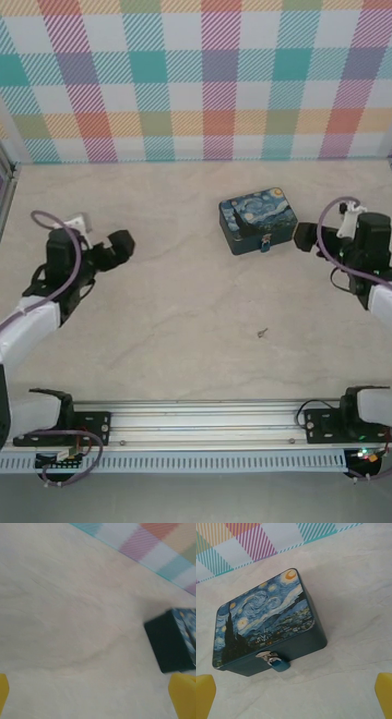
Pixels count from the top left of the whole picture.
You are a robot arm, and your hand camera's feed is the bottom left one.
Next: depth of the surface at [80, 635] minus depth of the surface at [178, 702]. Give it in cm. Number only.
18.6
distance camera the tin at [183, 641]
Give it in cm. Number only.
31.6
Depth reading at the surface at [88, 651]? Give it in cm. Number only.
26.9
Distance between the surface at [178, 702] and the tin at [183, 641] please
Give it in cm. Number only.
25.9
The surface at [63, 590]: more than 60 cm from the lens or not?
no
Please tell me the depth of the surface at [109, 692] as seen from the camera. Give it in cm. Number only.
26.1
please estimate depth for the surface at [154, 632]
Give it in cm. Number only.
36.7
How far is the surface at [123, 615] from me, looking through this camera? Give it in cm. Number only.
36.2
